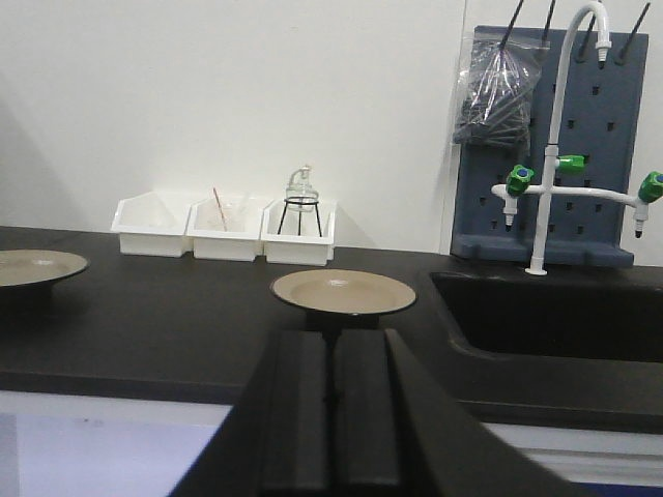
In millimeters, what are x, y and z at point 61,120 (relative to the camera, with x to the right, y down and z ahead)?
(-656, -277, 1264)

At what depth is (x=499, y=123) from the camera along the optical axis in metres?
1.142

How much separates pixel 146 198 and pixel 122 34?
39.1cm

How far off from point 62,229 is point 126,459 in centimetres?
61.4

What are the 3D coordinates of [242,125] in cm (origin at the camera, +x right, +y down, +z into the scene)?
(-21.3, -26.3, 125.0)

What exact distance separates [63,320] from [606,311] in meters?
0.998

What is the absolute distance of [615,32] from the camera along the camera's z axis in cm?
117.4

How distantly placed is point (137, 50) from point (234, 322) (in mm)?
810

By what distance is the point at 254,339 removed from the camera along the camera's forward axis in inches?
27.08

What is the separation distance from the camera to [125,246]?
1.096 m

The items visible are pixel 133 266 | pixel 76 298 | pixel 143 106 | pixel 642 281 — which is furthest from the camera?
pixel 143 106

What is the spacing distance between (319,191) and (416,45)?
0.411 m

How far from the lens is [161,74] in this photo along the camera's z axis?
4.051 feet

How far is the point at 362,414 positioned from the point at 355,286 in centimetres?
73.5

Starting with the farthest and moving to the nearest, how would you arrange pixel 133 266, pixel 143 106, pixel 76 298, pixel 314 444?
pixel 143 106 > pixel 133 266 > pixel 76 298 > pixel 314 444

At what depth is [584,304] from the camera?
1.067m

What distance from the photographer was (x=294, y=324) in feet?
2.427

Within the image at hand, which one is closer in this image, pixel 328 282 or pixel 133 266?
pixel 328 282

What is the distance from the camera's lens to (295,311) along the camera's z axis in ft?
2.622

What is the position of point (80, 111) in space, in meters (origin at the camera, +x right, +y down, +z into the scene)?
(-0.608, -0.298, 1.259)

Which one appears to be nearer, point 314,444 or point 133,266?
point 314,444

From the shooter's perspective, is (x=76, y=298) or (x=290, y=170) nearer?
(x=76, y=298)

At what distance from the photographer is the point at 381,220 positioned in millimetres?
1280
